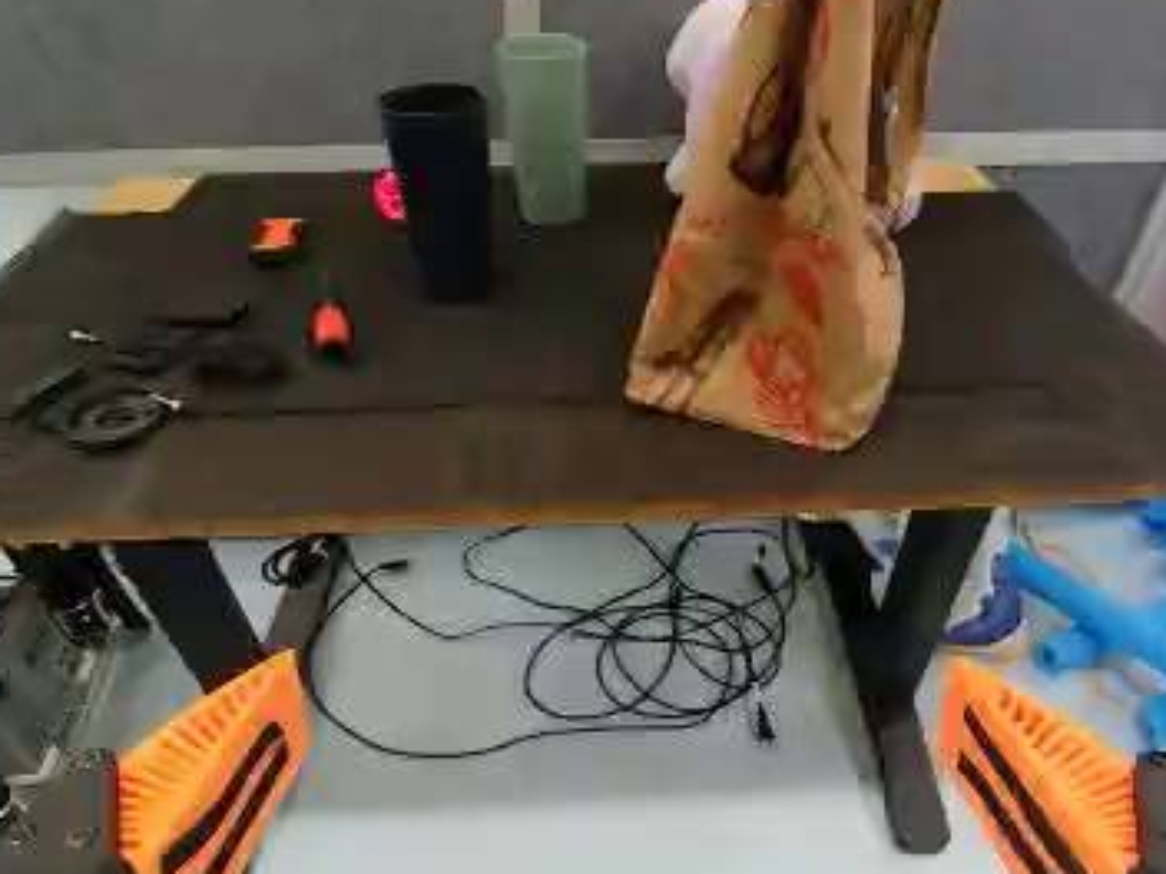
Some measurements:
Query: If the camera panned left, would the brown paper bag at <776, 302>'s distance from the centre of the view grow?
Result: Yes.
Query: Would the brown paper bag at <776, 302> mostly fit inside a crop of the image's right half?
Result: Yes.
